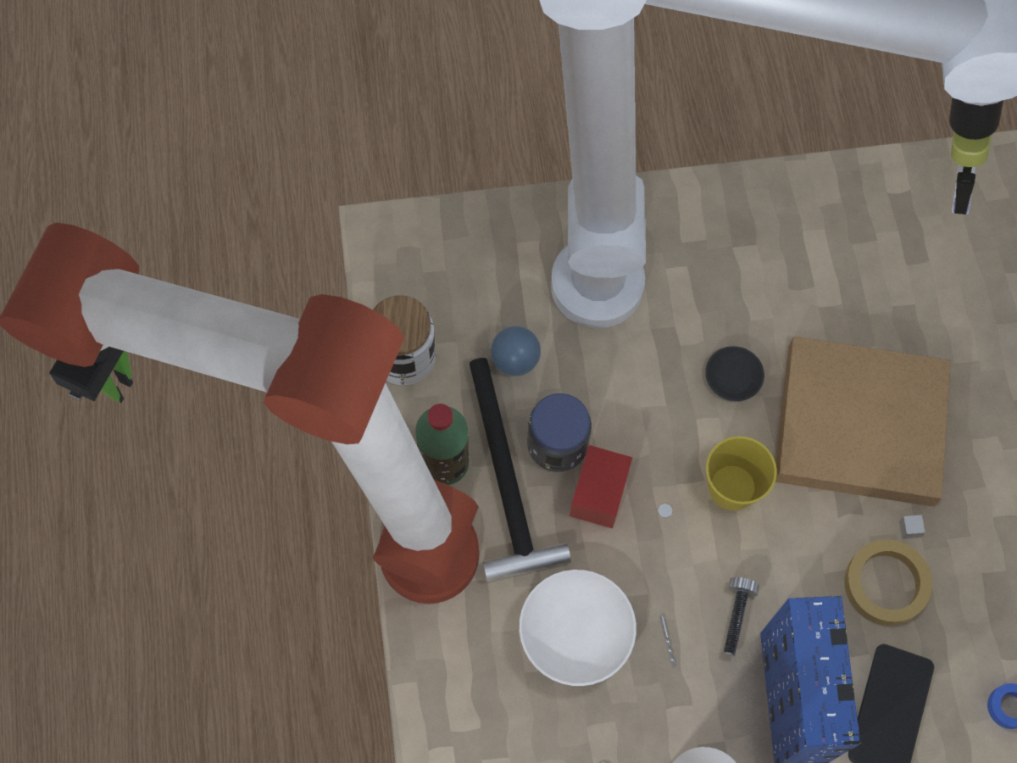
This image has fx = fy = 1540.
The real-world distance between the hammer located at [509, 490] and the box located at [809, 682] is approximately forty-seven centimetres.
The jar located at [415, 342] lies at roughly one hundred ninety-five centimetres from the camera.
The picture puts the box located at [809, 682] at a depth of one hundred seventy-two centimetres.
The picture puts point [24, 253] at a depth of three hundred four centimetres.
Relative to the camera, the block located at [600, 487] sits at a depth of one hundred ninety-five centimetres.
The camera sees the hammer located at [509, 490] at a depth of one hundred ninety-eight centimetres.
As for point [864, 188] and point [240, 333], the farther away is point [864, 188].
